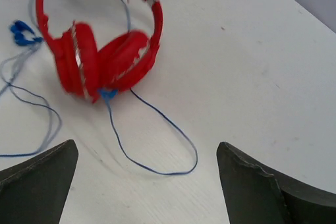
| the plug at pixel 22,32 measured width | 0.046 m |
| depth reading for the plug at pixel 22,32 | 0.391 m |
